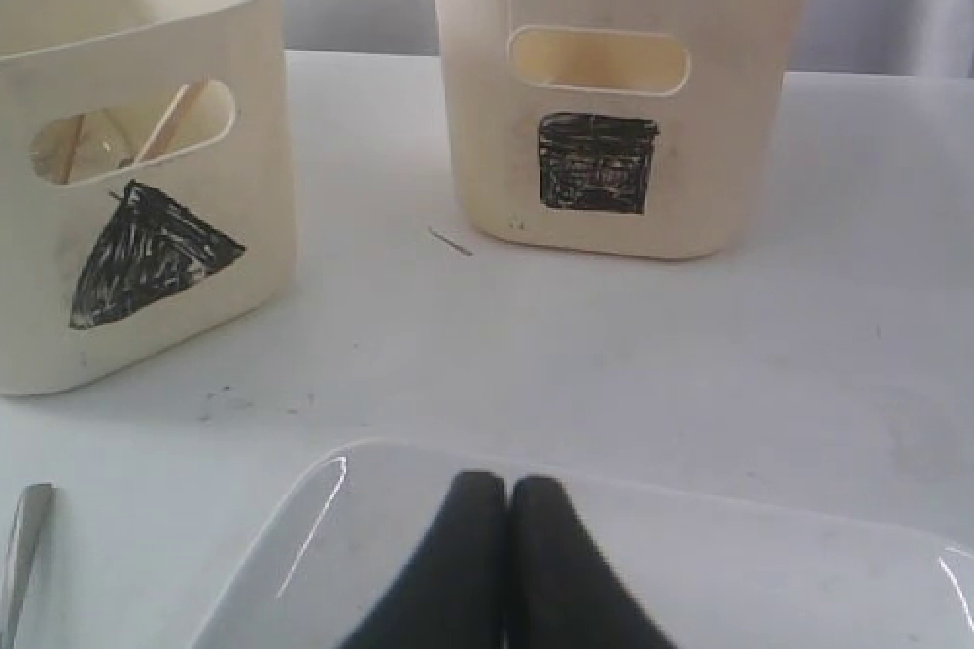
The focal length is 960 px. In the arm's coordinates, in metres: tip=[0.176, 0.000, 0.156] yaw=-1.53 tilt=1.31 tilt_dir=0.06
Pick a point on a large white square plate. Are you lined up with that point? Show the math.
Large white square plate: at (763, 616)
Going straight down, the gripper lands: below the image
Gap right in the image ~ 0.081 m
Gap up in the image ~ 0.116 m
Image right, in the arm's axes = (cos(yaw), sin(yaw)) = (cos(-1.53), sin(-1.53)) = (0.041, -0.999)
Image up, in the arm's axes = (-sin(yaw), cos(yaw)) = (0.999, 0.041)
Move = gap right * image right + gap up * image up = 0.081 * (0.041, -0.999) + 0.116 * (0.999, 0.041) = (0.119, -0.076) m
Target = tip + move = (0.176, 0.000) + (0.119, -0.076) = (0.295, -0.076) m
Distance to move = sqrt(0.119**2 + (-0.076)**2) = 0.141 m
Lined up (within 0.02 m)? 0.141 >= 0.02, so no
